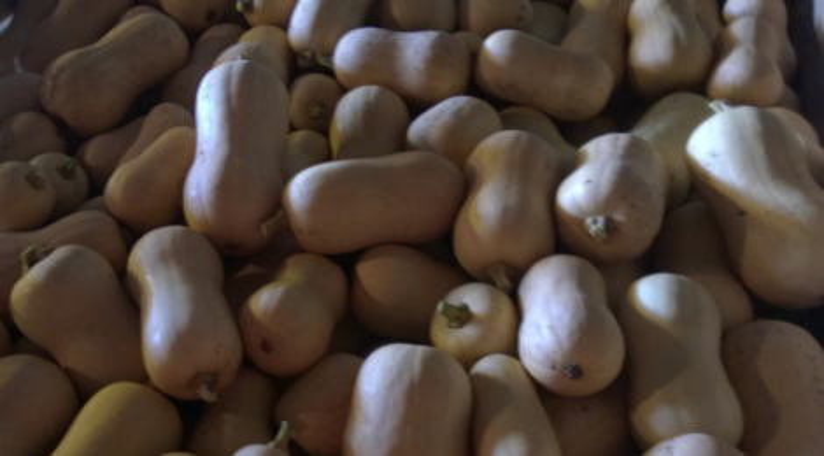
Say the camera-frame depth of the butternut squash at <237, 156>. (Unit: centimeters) 137.0
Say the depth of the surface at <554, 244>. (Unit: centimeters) 135.6
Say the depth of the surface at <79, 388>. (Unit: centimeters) 130.8
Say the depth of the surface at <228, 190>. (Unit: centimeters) 134.7
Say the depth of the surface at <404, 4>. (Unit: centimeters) 165.4
